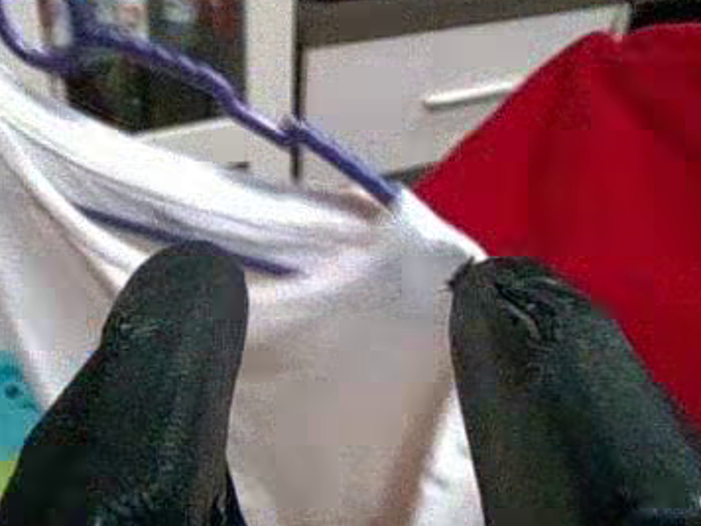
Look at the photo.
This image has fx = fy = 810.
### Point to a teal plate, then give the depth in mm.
teal plate not visible

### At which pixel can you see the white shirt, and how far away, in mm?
x=42, y=304, 320mm

